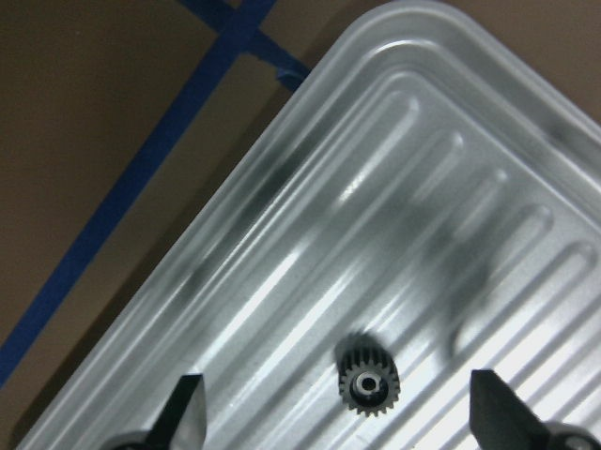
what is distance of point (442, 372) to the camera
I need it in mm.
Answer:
approx. 161 mm
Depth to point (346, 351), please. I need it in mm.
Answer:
approx. 163 mm
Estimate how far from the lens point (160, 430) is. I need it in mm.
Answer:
approx. 112 mm
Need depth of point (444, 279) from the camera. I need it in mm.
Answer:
approx. 157 mm
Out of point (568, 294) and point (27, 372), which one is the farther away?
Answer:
point (27, 372)
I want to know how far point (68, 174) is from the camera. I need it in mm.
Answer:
approx. 168 mm
